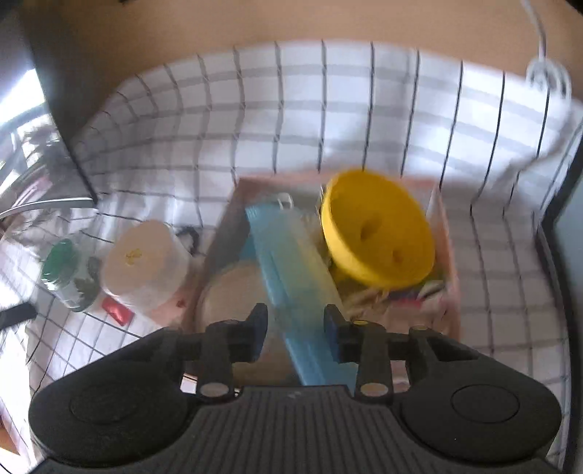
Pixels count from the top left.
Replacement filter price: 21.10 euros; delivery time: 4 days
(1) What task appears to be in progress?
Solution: Picking or placing items in a box
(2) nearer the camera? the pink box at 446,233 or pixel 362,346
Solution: Should be pixel 362,346.
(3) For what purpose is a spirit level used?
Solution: A spirit level is used to check whether a surface is horizontal or vertical.
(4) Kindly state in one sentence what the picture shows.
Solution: The picture shows a black gripper before an open box of assorted items on a checked cloth.
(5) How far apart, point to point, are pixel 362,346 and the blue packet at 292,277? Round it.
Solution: About 10 centimetres.
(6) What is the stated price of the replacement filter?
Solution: 21.10 euros
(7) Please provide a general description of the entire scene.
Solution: A pinkish open box holding a rounded yellow object, a long light blue item and other assorted things rests on a white cloth with a dark grid pattern. To the left of the box are a whitish cylindrical object and a small clear container with a green top. Black gripper parts are visible along the bottom edge of the photo.
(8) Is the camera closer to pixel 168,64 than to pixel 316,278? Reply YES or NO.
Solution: NO.
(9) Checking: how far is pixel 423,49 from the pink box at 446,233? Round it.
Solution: Straight line: 17 centimetres.
